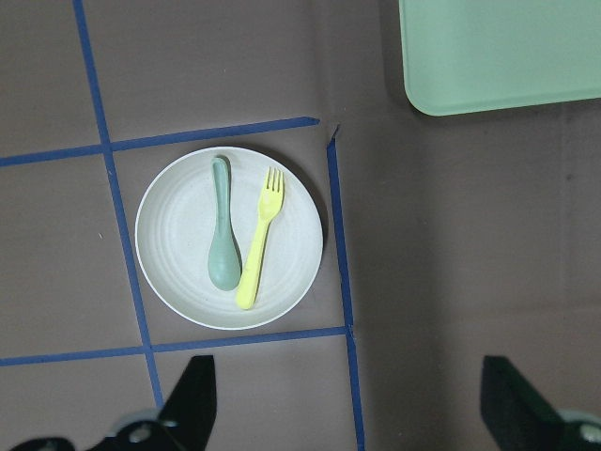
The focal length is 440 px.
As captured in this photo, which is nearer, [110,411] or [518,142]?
[518,142]

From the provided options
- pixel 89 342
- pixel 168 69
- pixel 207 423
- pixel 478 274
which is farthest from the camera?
pixel 89 342

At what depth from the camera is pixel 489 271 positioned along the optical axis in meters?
0.491

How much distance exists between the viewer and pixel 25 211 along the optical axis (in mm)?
491

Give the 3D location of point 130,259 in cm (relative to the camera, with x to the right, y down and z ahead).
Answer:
(-20.4, 4.0, 50.4)

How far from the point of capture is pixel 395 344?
0.517 m

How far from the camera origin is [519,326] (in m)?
0.506

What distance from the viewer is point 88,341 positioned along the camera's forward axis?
0.529m

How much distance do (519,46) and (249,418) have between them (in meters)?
0.518

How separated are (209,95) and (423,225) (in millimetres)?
267

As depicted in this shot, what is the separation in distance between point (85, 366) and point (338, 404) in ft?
1.030

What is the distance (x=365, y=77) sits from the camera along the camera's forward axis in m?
0.445

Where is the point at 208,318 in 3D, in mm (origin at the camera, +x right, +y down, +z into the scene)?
(-118, 110, 516)

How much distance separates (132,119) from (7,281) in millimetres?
249

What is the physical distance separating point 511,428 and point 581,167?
42.8cm

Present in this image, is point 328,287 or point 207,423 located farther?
point 328,287

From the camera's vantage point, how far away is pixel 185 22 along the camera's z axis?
436 mm

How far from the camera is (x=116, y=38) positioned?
442 mm

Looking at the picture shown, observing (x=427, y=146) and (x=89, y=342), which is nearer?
(x=427, y=146)

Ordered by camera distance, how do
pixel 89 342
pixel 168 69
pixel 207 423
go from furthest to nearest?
pixel 89 342
pixel 168 69
pixel 207 423

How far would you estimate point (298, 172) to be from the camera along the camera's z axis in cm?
47.2

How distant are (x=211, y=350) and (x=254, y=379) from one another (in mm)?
63

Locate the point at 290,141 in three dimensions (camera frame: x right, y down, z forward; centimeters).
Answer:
(-1.9, -8.8, 46.4)
